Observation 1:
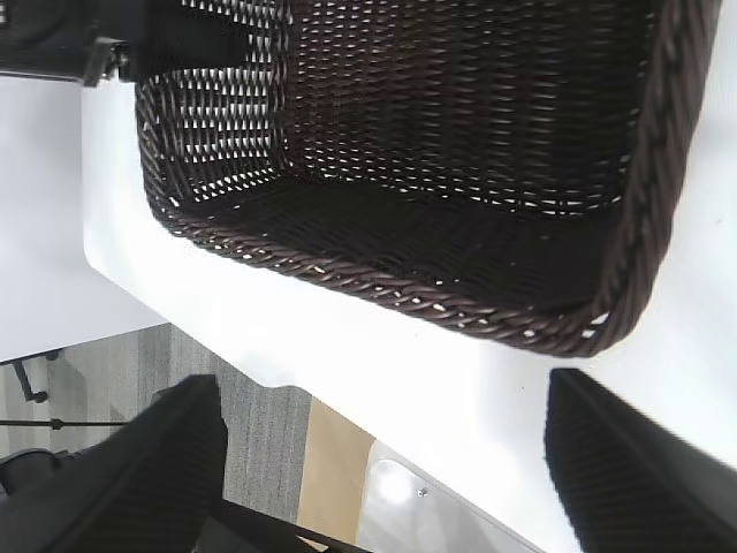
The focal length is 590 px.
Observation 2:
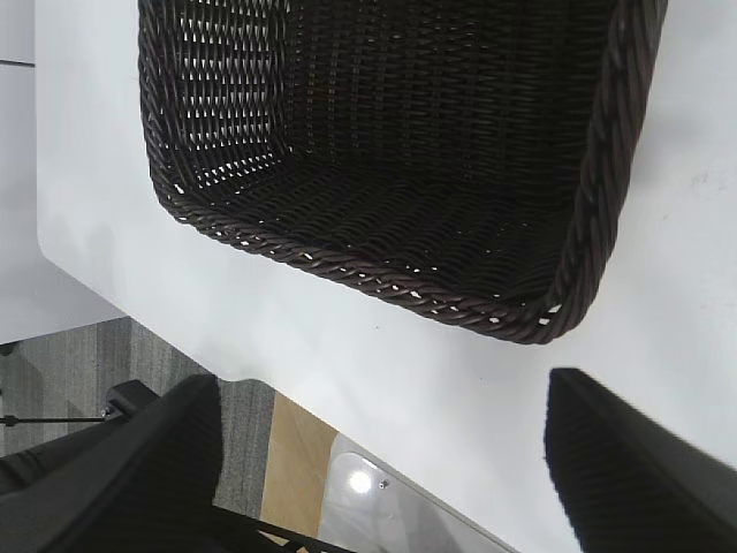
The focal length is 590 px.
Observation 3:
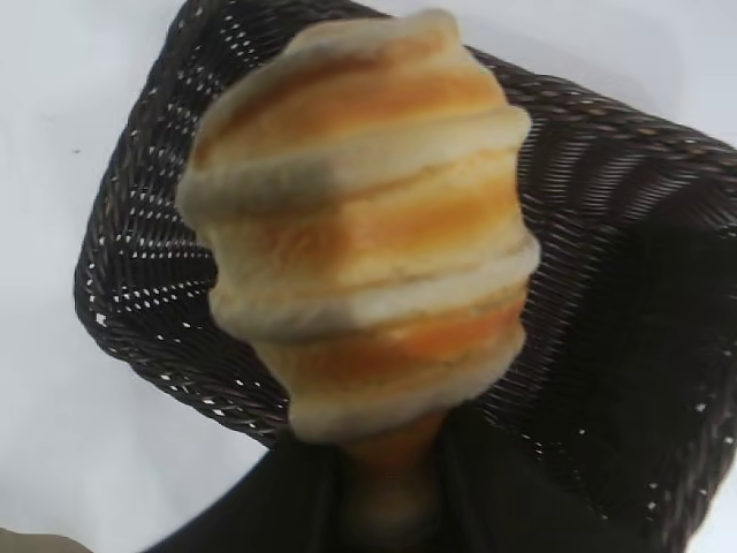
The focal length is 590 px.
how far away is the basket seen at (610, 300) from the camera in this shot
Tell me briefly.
About 31.8cm from the camera.
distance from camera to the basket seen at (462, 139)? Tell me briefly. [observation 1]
Maybe 36.9cm.
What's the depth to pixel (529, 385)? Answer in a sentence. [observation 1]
Its depth is about 36.1cm.
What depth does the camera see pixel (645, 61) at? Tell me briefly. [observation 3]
35.6cm or so.
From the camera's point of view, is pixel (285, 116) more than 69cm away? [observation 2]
no
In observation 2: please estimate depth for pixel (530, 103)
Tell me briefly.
32.9cm, roughly.
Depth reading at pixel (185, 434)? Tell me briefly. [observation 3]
33.7cm, roughly.
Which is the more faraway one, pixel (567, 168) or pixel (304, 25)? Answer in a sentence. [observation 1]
Pixel (304, 25) sits farther back.
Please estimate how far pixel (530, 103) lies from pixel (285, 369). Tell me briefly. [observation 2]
27.2cm or so.
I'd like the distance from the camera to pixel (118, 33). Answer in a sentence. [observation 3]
The camera is 36.9cm from pixel (118, 33).
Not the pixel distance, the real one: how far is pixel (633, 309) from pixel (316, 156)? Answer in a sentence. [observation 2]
That's roughly 23.0cm.
